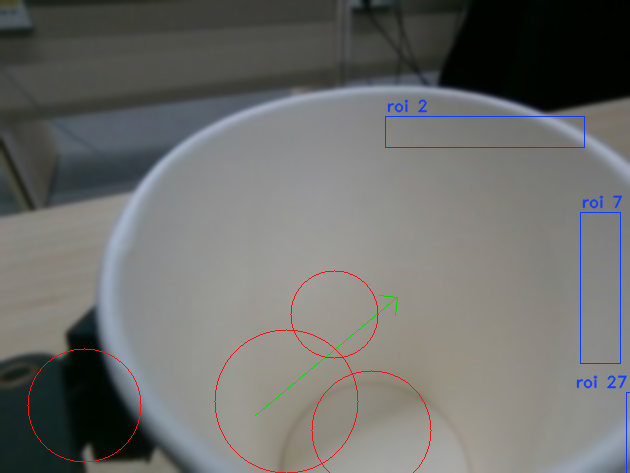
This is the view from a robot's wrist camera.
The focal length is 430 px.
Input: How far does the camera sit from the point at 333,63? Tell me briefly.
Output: 164 centimetres.
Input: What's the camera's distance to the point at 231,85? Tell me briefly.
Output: About 158 centimetres from the camera.
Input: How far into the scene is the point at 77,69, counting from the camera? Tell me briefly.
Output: Around 140 centimetres.
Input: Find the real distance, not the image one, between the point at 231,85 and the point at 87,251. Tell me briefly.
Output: Just about 143 centimetres.
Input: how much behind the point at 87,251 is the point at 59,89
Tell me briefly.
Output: Close to 114 centimetres.
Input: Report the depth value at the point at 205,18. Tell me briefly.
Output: Around 142 centimetres.
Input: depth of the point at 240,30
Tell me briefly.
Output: I'd estimate 147 centimetres.
